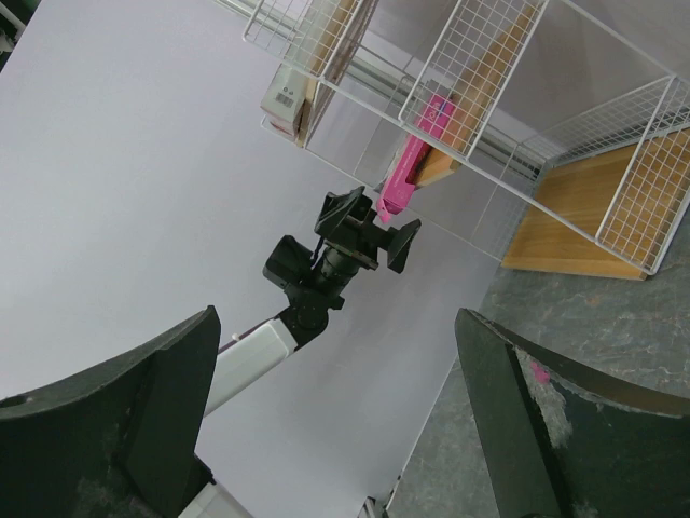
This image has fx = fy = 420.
- If I'm looking through this camera, how far away is the spot at (197,352), in inches?
- 4.9 inches
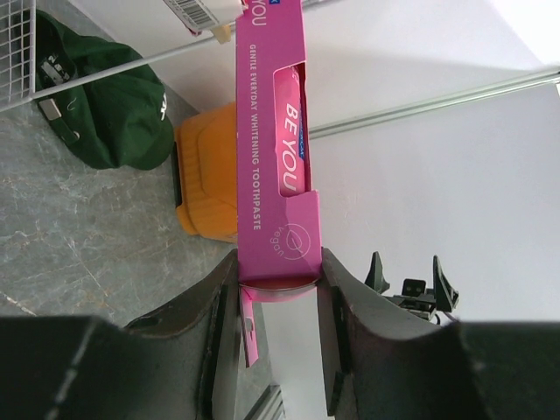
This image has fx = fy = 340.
- If I'm looking through this camera, how far away is the spot at (490,170), in inches?
- 37.5 inches
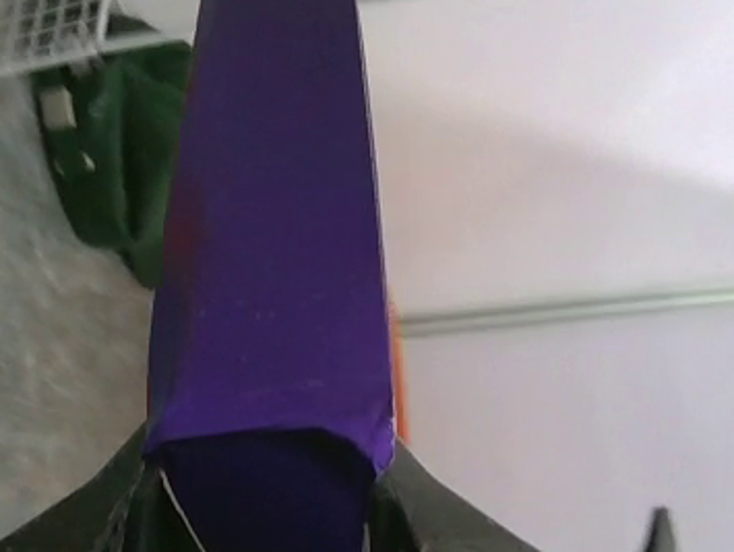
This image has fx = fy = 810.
- If I'm looking through this camera, how far away is the spot at (73,42), in inches?
- 15.0 inches
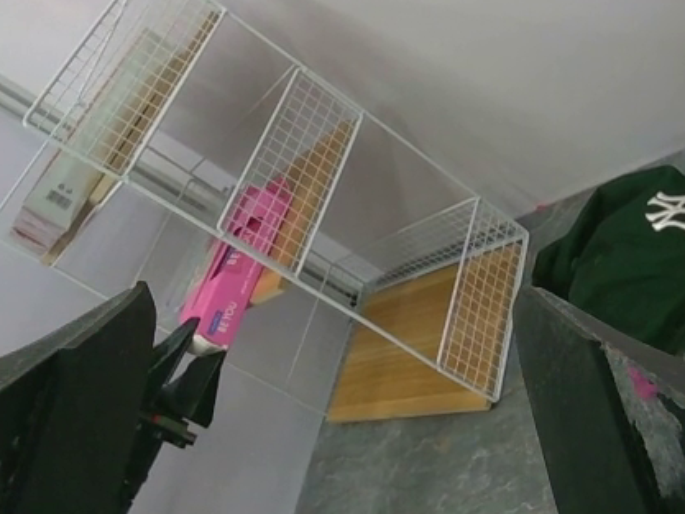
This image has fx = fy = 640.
- If I'm looking through this camera, how far away is the spot at (304,32), in inches?
- 24.2 inches
